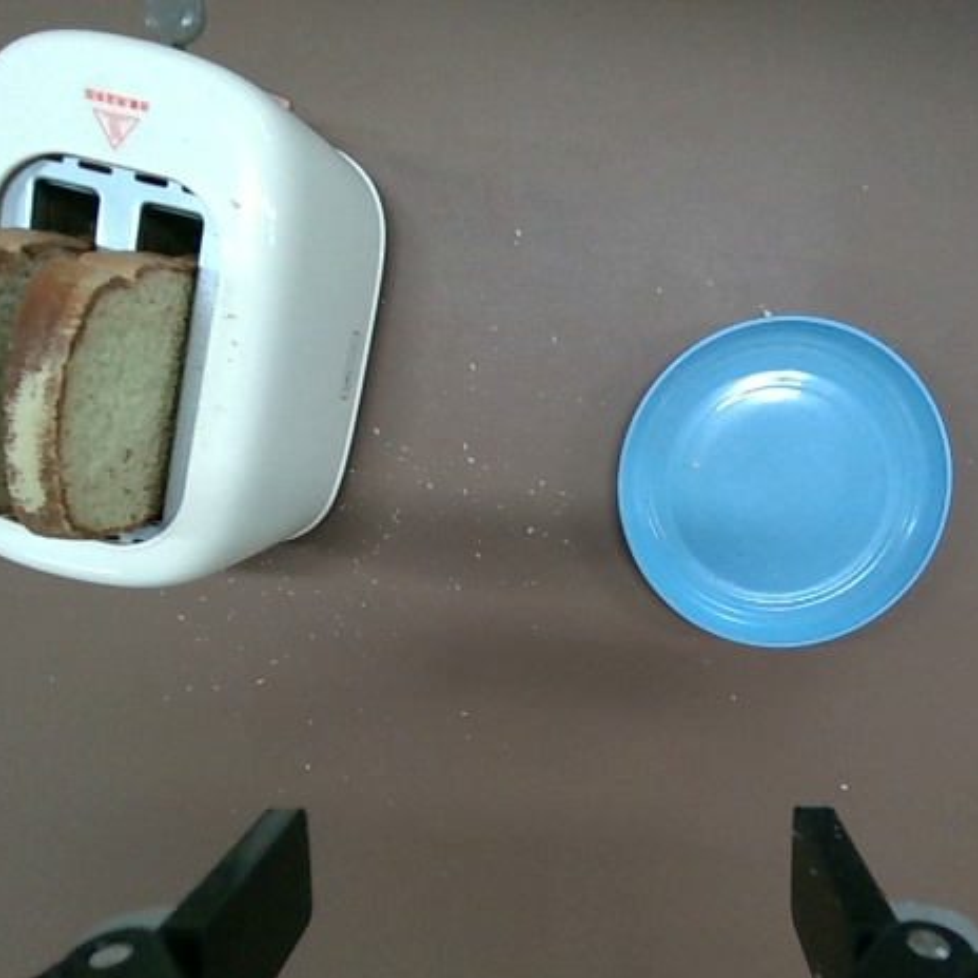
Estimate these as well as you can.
Q: With the gripper opened to 400 millimeters, will the blue plate fit between the fingers?
A: yep
Q: From where this photo was taken, how far away is the blue plate? Answer in mm.
A: approx. 500 millimeters
Q: Which is the more distant of the toaster and the bread?
A: the toaster
